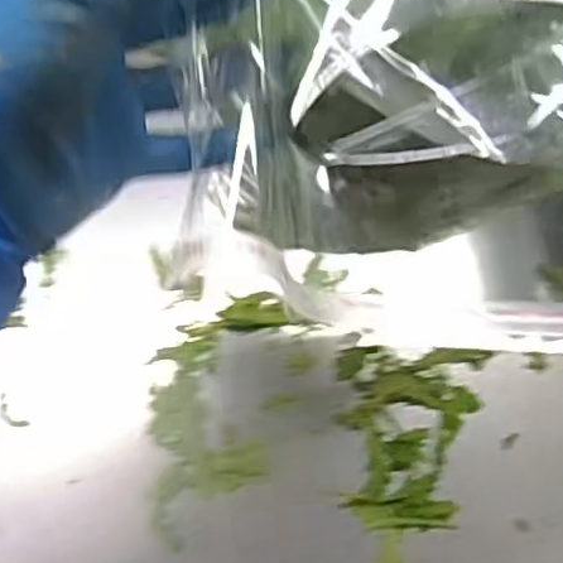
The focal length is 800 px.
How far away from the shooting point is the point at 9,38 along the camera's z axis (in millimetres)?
172

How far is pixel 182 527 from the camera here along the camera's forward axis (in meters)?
0.510

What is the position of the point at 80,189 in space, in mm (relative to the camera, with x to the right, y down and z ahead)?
(-52, -24, 200)

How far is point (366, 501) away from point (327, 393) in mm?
75

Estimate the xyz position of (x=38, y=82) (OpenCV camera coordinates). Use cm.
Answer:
(-5.6, -4.6, 17.7)

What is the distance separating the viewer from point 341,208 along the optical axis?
0.373 m

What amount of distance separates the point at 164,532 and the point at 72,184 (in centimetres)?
36.1

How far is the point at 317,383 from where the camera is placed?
22.08 inches

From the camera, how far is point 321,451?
1.791 ft

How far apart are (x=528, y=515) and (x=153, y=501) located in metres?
0.250

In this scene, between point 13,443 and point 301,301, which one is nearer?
point 13,443

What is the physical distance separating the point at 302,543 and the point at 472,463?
13.1 cm

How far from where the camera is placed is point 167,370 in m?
0.549

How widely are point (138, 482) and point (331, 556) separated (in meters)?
0.133

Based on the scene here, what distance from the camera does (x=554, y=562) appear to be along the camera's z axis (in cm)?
54.6

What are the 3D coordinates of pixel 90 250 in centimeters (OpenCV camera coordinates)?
(-14.0, -2.2, 56.7)

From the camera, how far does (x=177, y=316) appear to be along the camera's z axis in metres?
0.567

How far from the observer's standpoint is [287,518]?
0.528 metres

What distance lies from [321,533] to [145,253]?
0.744 feet
